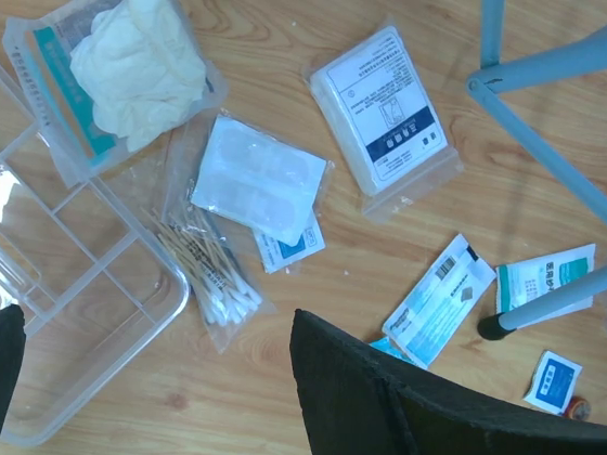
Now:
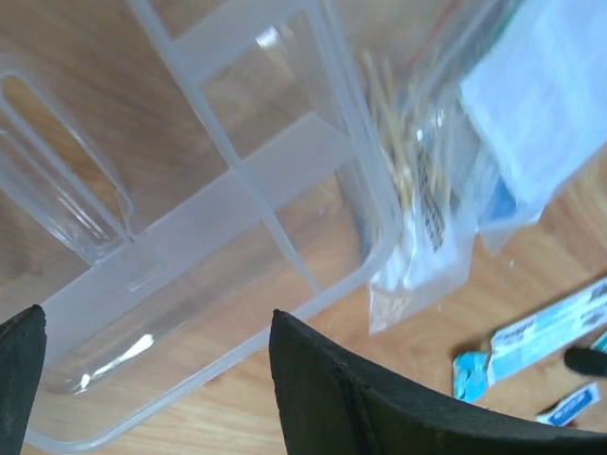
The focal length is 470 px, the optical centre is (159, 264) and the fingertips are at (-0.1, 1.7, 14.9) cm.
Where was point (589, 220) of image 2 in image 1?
[377, 231]
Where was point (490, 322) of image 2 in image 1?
[374, 318]
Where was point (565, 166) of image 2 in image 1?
[296, 216]
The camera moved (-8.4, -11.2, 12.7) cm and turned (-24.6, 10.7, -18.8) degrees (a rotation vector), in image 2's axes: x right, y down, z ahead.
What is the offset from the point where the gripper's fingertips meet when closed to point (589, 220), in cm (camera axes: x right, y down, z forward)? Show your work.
In image 1: (377, 231)
Lens distortion: small
With the camera's turn undone = (377, 231) rotated by (24.6, -10.7, 18.8) degrees = (326, 86)
Shift in x = 326 - 589 = -263 px
Pixels from centre = 326 - 159 = 167 px
Depth = (focal length * move right - pixels from centre * move ahead) / shift = (470 * (-8.4) - 167 * 12.7) / (-263) = (-3948 - 2120.9) / (-263) = -6068.9 / (-263) = 23.1 cm
Right of the camera ≈ 21.4 cm
Down from the camera ≈ -2.2 cm
From the fingertips = (right, down, depth) - fingertips = (21.4, -2.2, 23.1) - (-0.1, 1.7, 14.9) = (21.5, -3.9, 8.2) cm
Would closing now pinch that exact spot? no
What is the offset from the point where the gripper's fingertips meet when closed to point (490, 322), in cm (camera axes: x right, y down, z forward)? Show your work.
In image 1: (374, 318)
Lens distortion: small
With the camera's turn undone = (374, 318) rotated by (24.6, -10.7, 18.8) degrees = (283, 168)
Shift in x = 283 - 490 = -207 px
Pixels from centre = 283 - 159 = 124 px
Depth = (focal length * move right - pixels from centre * move ahead) / shift = (470 * (-8.4) - 124 * 12.7) / (-207) = (-3948 - 1574.8) / (-207) = -5522.8 / (-207) = 26.7 cm
Right of the camera ≈ 19.1 cm
Down from the camera ≈ 3.3 cm
From the fingertips = (right, down, depth) - fingertips = (19.1, 3.3, 26.7) - (-0.1, 1.7, 14.9) = (19.2, 1.6, 11.8) cm
Would closing now pinch that exact spot? no
